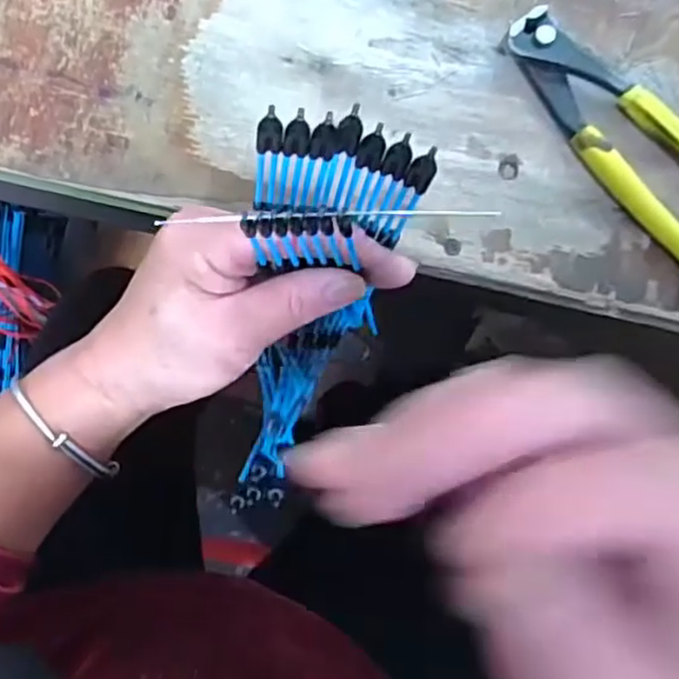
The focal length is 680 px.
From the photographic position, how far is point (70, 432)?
25.6cm

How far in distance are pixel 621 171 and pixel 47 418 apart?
28.7 centimetres

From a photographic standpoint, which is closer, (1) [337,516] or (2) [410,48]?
(1) [337,516]

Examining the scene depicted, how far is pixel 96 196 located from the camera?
12.65 inches

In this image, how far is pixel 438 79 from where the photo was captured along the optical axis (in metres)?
0.360

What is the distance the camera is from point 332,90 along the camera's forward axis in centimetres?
35.0

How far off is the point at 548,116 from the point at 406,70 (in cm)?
7.4

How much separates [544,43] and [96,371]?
0.270 meters

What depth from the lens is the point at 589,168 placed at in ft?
1.179

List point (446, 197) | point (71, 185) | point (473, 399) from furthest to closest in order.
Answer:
1. point (446, 197)
2. point (71, 185)
3. point (473, 399)

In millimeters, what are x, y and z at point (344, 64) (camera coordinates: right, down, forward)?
(0, -138, 351)

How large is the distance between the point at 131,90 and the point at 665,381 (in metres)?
0.825

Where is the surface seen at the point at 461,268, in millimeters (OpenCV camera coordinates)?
(56, -34, 345)

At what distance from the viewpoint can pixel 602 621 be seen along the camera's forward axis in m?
0.142

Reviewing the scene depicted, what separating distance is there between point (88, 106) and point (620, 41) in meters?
0.274

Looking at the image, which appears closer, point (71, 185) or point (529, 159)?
point (71, 185)

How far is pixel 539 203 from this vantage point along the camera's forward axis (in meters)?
0.360

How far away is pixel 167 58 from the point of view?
0.334 metres

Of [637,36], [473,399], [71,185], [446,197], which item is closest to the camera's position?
[473,399]

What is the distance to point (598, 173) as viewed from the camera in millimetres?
358

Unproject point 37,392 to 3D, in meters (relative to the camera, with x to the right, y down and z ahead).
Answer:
(-0.120, 0.021, 0.255)

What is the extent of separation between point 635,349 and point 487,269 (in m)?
0.688
